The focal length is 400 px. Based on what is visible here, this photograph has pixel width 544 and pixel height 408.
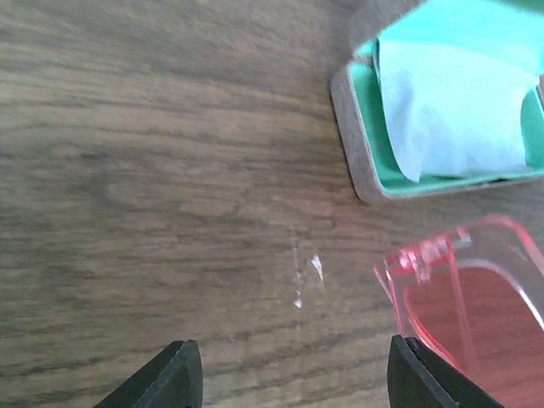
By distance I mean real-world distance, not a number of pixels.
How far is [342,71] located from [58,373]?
0.16 metres

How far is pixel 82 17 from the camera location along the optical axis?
15.1 centimetres

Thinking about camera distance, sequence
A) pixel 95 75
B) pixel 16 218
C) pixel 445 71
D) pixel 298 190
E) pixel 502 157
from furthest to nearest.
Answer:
pixel 502 157
pixel 445 71
pixel 298 190
pixel 95 75
pixel 16 218

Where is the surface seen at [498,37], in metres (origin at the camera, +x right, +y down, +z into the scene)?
(0.115, -0.085, 0.200)

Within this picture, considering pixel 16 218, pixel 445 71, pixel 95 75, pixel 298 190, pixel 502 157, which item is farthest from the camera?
pixel 502 157

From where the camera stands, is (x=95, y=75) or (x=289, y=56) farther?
(x=289, y=56)

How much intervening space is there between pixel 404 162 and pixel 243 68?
0.08 m

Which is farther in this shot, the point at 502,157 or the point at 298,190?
the point at 502,157

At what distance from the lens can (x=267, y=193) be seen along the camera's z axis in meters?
0.17

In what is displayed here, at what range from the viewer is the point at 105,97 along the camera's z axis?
0.15m

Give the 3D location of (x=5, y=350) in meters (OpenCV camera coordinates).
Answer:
(-0.075, 0.042, 0.116)

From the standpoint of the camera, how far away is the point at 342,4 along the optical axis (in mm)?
216

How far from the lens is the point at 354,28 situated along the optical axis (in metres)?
0.17

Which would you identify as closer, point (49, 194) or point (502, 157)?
point (49, 194)

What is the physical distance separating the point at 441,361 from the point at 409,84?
5.67 inches

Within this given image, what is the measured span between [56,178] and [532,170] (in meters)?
0.25

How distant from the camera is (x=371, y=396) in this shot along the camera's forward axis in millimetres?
162

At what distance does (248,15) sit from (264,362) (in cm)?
14.9

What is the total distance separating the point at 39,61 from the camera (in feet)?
0.46

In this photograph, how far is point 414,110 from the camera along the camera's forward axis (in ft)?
0.61

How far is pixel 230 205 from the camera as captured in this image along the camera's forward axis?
6.20 inches

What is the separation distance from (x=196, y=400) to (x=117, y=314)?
0.167 ft

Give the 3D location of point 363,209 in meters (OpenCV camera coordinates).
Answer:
(0.043, 0.002, 0.186)
